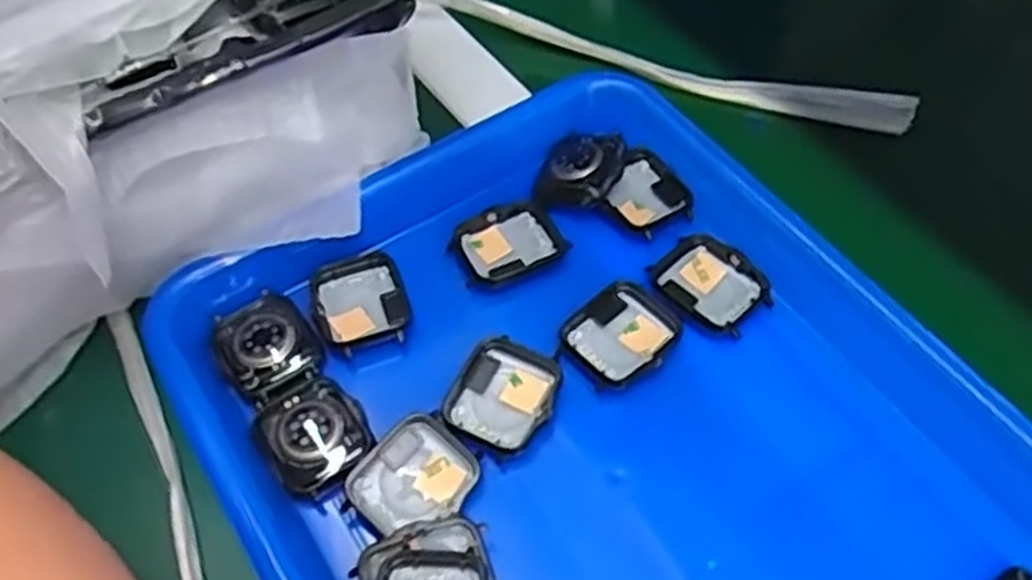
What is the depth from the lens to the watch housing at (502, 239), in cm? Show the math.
Edges: (462, 266), (550, 219)
Real size across the view ≈ 4.4 cm
Apparent size = √((550 - 462)² + (266 - 219)²) = 100 px
Focal length ≈ 880 px
Depth = focal length · real size / apparent size = 880 · 4.4 / 100 = 38.7 cm
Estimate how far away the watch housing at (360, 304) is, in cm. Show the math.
Edges: (312, 317), (405, 291)
Real size across the view ≈ 4.1 cm
Apparent size = √((405 - 312)² + (317 - 291)²) = 97 px
Depth = focal length · real size / apparent size = 880 · 4.1 / 97 = 37.2 cm
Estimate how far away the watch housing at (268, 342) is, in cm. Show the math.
Edges: (224, 373), (310, 326)
Real size across the view ≈ 4.0 cm
Apparent size = √((310 - 224)² + (373 - 326)²) = 98 px
Depth = focal length · real size / apparent size = 880 · 4.0 / 98 = 35.9 cm
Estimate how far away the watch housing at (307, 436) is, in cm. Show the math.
Edges: (270, 462), (360, 406)
Real size across the view ≈ 4.1 cm
Apparent size = √((360 - 270)² + (462 - 406)²) = 106 px
Depth = focal length · real size / apparent size = 880 · 4.1 / 106 = 34.0 cm
